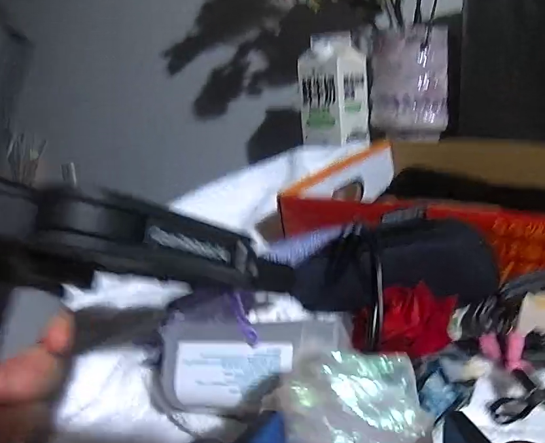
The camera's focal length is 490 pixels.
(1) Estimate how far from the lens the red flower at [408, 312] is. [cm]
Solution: Roughly 22.9 cm from the viewpoint.
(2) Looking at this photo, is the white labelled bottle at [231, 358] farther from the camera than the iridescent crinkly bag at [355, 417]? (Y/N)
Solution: Y
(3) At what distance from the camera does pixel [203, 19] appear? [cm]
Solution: Close to 100.0 cm.
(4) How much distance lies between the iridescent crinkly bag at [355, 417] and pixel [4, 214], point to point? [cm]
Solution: Just about 12.3 cm.
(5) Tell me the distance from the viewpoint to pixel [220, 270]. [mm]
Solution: 175 mm or so.
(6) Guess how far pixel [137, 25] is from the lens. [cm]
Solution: Estimated at 114.7 cm.
